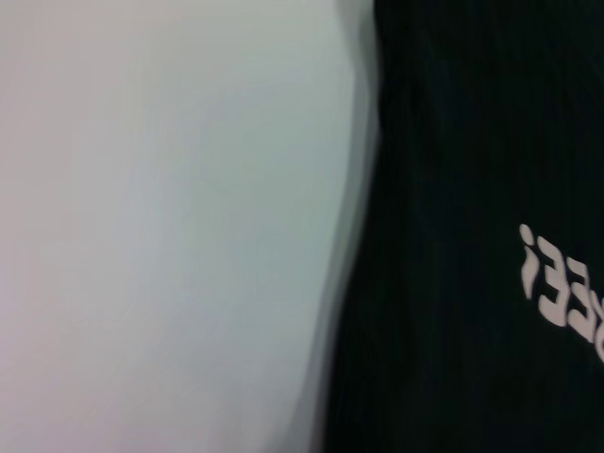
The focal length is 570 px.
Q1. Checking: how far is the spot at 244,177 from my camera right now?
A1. 20.6 centimetres

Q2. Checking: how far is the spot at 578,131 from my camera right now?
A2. 44.9 centimetres

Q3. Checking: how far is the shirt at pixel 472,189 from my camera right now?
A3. 31.2 centimetres

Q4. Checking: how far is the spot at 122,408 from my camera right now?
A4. 15.6 centimetres

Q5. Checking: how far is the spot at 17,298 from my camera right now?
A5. 14.4 centimetres

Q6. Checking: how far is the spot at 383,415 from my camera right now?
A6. 21.9 centimetres

